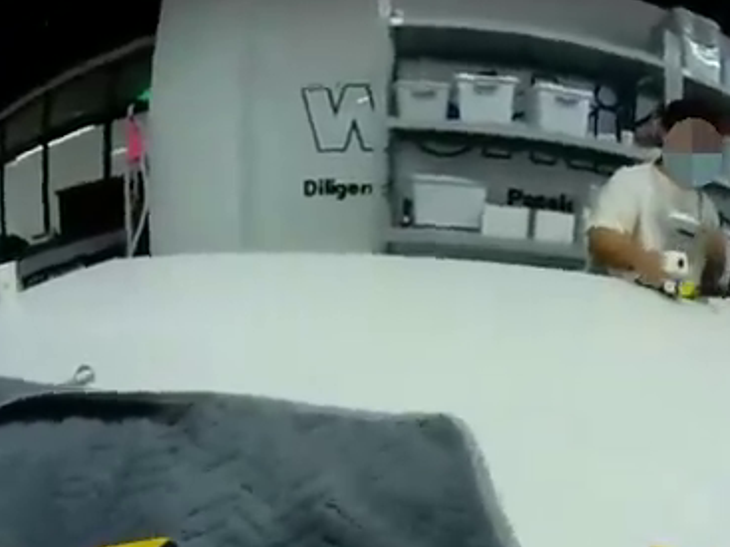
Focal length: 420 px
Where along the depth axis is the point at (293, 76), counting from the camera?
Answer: ~2553 millimetres
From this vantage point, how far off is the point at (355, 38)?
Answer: ~2467 millimetres
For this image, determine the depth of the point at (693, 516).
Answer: ~158 millimetres
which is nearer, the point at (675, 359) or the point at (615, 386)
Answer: the point at (615, 386)
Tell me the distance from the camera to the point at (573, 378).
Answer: ~350 millimetres
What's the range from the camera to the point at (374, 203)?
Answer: ~2665 millimetres
